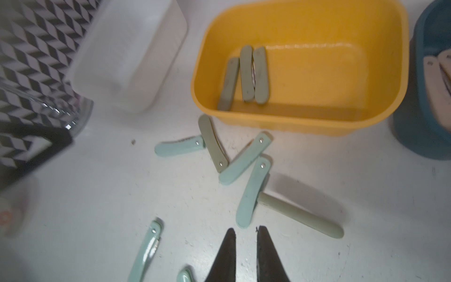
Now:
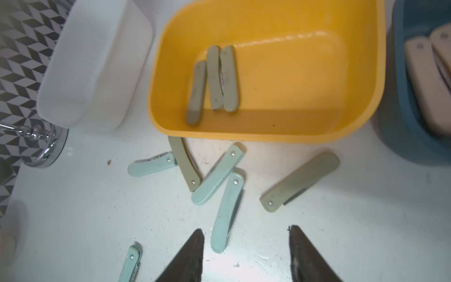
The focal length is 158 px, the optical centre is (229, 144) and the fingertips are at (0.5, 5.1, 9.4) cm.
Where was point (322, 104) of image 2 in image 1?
[344, 103]
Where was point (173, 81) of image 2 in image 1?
[210, 71]
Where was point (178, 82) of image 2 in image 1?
[213, 73]
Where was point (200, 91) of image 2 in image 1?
[232, 83]
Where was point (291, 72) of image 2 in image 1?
[318, 74]
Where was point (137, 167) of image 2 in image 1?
[164, 147]
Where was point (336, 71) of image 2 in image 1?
[358, 78]
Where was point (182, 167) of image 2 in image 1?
[211, 150]
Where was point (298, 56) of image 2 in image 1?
[324, 62]
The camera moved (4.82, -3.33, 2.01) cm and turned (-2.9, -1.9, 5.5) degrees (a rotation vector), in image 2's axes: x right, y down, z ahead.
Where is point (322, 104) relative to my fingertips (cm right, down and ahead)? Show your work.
Same point in image 1: (344, 103)
Lens distortion: small
With the camera's turn undone = (344, 103) rotated by (2.9, 1.9, -5.5) degrees = (349, 82)
Disparity in x = 349 - 322 = 27 px
Pixels from centre = 349 - 229 = 120 px
Depth = (focal length * move right - pixels from centre * move ahead) / disparity = (158 * 4.82 - 120 * 2.01) / 27 = (761.56 - 241.2) / 27 = 520.36 / 27 = 19.3 cm
Right of the camera ~ 11.3 cm
Down from the camera ~ -4.6 cm
Offset = (right, down, depth) - fingertips = (11.3, -4.6, 19.3) - (0.5, 5.1, 9.4) = (10.8, -9.7, 9.9) cm
Between the fingers? no
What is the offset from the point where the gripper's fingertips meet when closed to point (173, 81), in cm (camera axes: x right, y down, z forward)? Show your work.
Same point in image 1: (210, 71)
Lens distortion: small
With the camera's turn undone = (210, 71) rotated by (2.9, 1.9, -5.5) degrees = (207, 63)
Disparity in x = 207 - 173 = 34 px
Pixels from centre = 207 - 229 = -22 px
Depth = (focal length * move right - pixels from centre * move ahead) / disparity = (158 * 4.82 - (-22) * 2.01) / 34 = (761.56 - (-44.22)) / 34 = 805.78 / 34 = 23.7 cm
Right of the camera ~ -8.4 cm
Down from the camera ~ -8.8 cm
Offset = (right, down, depth) - fingertips = (-8.4, -8.8, 23.7) - (0.5, 5.1, 9.4) = (-8.9, -13.9, 14.3) cm
Between the fingers? no
